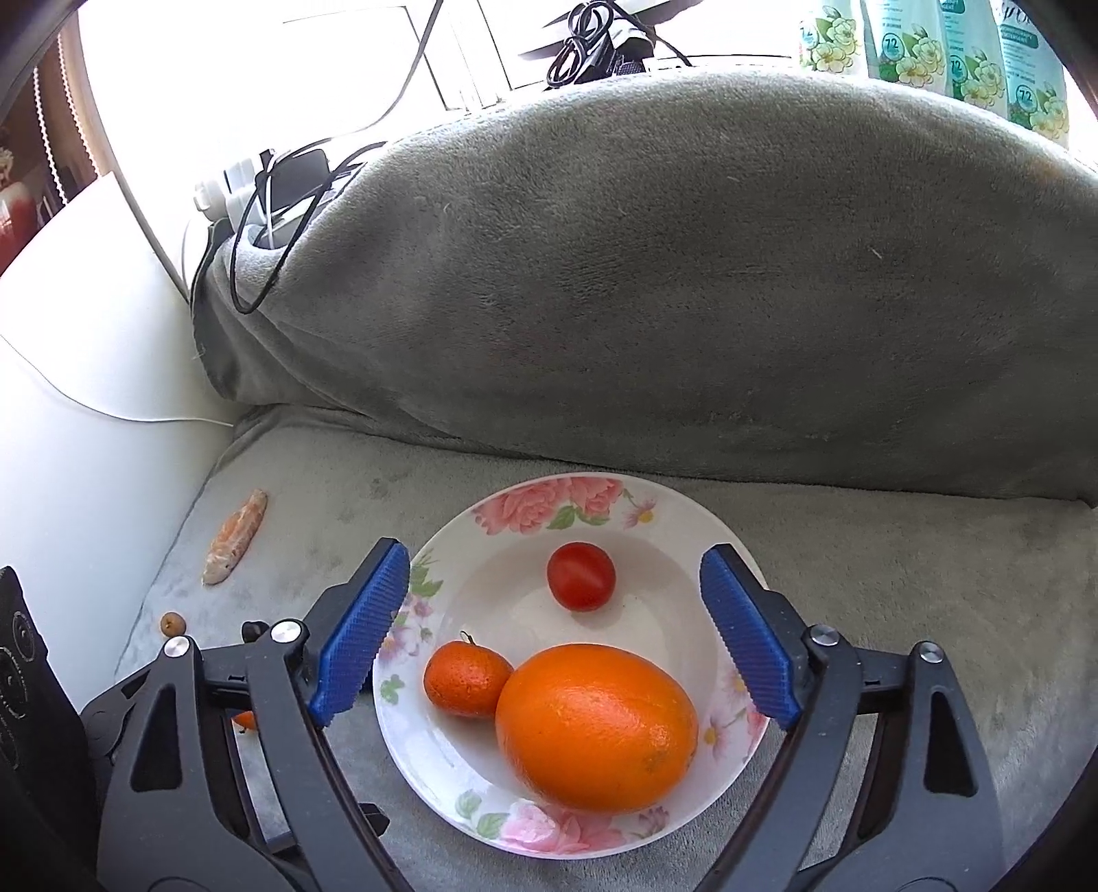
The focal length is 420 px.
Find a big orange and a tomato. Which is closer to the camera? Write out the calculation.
Big orange: pixel (596, 728), depth: about 10.3 cm
Tomato: pixel (580, 575), depth: about 17.7 cm
Comparison: 10.3 < 17.7
Closer to the camera: big orange
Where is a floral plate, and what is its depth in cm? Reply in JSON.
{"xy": [701, 522], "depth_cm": 17.7}
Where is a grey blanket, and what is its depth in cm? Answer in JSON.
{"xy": [893, 563], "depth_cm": 15.4}
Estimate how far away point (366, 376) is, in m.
0.277
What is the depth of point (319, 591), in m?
0.246
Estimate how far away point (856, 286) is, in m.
0.114
